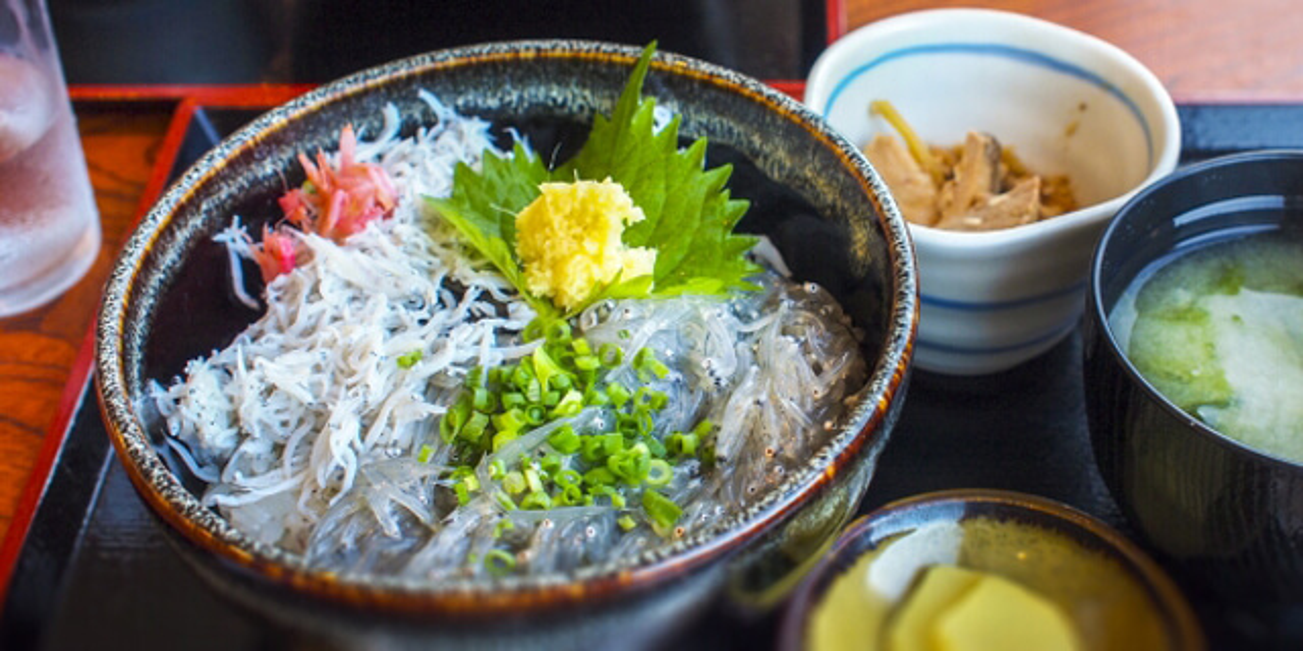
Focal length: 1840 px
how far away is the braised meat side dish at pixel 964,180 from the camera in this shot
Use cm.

The depth is 46 cm.

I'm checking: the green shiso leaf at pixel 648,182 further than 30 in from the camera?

no

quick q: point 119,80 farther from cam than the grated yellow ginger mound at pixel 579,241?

yes

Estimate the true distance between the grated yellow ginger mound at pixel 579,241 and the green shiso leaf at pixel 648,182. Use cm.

I'd say 3 cm.

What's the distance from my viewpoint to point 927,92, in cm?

About 48 cm.

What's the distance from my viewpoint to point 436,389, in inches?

Point 436,389 sits about 15 in away.

